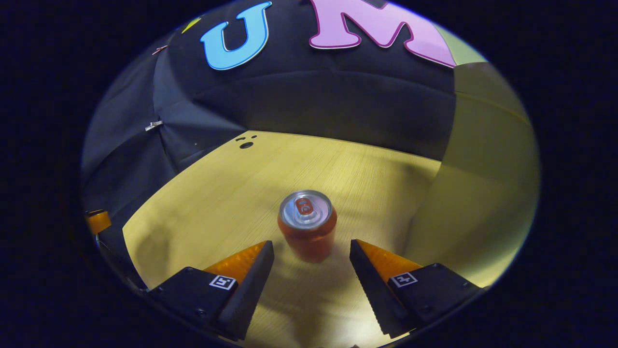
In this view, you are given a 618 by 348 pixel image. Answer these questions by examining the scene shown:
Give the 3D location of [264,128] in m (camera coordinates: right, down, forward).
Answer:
(-0.180, -0.235, 0.588)

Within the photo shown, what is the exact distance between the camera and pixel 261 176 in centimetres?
38.3

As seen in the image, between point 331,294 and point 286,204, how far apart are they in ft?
0.521

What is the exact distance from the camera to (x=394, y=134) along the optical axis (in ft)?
1.194

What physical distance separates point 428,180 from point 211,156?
721 millimetres

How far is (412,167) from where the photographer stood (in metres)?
0.349

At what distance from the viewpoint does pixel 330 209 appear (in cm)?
14.7

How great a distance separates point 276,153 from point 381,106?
0.337 metres

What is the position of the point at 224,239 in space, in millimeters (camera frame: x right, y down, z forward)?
(-158, 128, 240)

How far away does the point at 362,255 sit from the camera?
0.362 feet

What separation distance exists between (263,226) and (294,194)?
0.140m

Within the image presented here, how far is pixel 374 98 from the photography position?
0.984ft

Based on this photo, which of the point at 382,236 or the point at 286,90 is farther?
the point at 286,90

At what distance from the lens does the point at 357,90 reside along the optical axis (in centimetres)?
29.9

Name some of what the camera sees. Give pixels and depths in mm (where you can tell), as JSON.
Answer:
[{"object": "tabletop", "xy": [231, 193], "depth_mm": 343}, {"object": "pop can", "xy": [307, 225], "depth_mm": 135}, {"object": "garbage bin", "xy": [483, 183]}]

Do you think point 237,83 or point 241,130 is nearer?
point 237,83

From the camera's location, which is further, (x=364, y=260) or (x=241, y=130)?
(x=241, y=130)

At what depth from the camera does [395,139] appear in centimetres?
37.7
